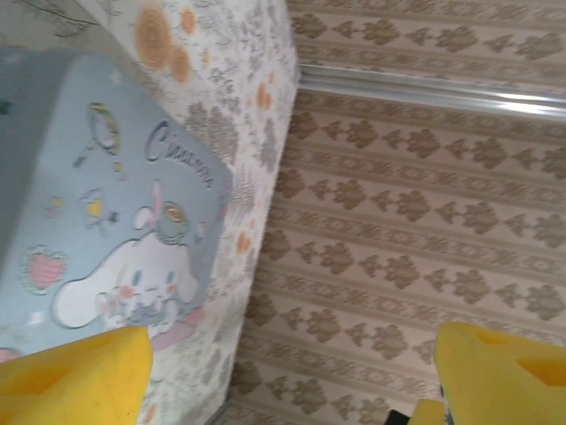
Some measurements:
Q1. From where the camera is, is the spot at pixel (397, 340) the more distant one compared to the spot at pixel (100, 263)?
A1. yes

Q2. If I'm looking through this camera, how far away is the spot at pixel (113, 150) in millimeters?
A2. I'd estimate 137mm.

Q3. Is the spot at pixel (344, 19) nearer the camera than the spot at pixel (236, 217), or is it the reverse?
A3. The spot at pixel (236, 217) sits closer.

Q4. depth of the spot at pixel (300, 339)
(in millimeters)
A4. About 710mm from the camera.

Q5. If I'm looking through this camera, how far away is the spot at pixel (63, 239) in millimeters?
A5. The spot at pixel (63, 239) sits about 122mm away.

